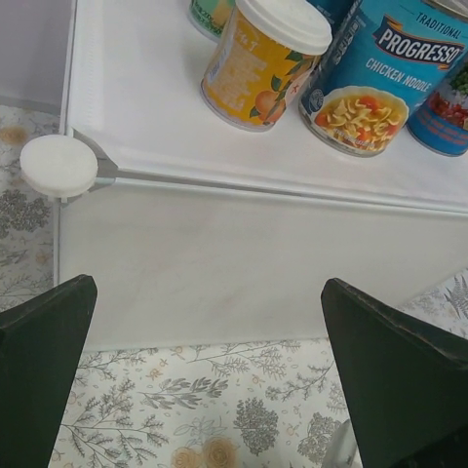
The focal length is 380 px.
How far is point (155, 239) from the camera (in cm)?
25.6
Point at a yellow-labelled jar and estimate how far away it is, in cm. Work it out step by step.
Position in the image: (262, 60)
Edge pixels: (219, 42), (308, 79)
Size in pixels = sqrt((308 - 219)**2 + (79 - 42)**2) = 96 px
Actual size ~ 6.4 cm
Distance = focal length * actual size / size in pixels = 380 * 6.4 / 96 = 25.3 cm
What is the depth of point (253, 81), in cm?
24.2
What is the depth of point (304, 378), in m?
0.515
